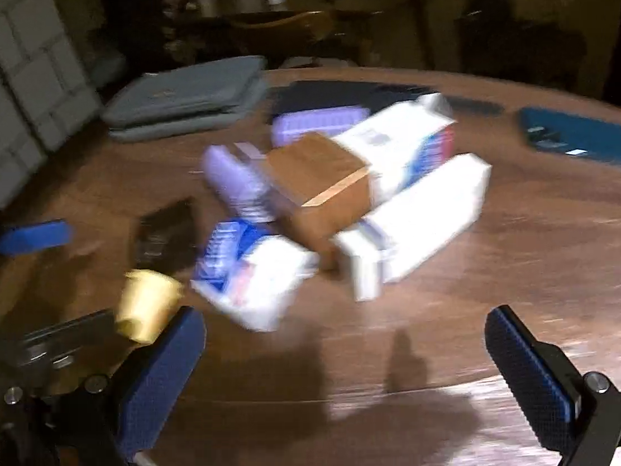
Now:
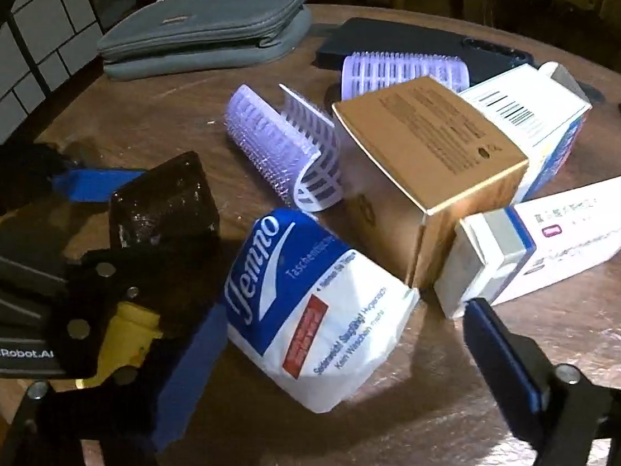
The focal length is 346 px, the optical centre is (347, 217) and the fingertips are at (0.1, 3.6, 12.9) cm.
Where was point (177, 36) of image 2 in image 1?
[163, 109]
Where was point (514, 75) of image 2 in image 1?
[388, 112]
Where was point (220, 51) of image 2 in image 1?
[196, 119]
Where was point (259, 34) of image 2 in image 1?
[224, 104]
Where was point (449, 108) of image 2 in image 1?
[321, 147]
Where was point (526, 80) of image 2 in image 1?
[397, 114]
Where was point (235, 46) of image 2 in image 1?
[207, 114]
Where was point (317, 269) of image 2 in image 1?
[247, 246]
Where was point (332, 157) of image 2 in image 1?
[272, 188]
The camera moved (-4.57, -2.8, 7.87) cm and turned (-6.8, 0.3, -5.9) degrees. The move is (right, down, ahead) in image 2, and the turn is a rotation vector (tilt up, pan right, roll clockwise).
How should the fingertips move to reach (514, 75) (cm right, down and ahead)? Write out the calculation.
In image 1: (388, 112)
Lens distortion: too large to triangulate
Depth by eye ≈ 14.6 cm
Right of the camera ≈ 8.2 cm
Down from the camera ≈ -7.0 cm
Offset = (right, down, depth) - fingertips = (8.2, -7.0, 14.6) - (0.1, 3.6, 12.9) = (8.1, -10.6, 1.7) cm
Is that point where the fingertips would close? no
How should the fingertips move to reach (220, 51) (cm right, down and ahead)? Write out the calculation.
In image 1: (196, 119)
Lens distortion: too large to triangulate
Depth by eye ≈ 23.5 cm
Right of the camera ≈ -10.0 cm
Down from the camera ≈ -13.0 cm
Offset = (right, down, depth) - fingertips = (-10.0, -13.0, 23.5) - (0.1, 3.6, 12.9) = (-10.1, -16.6, 10.6) cm
Is that point where the fingertips would close? no
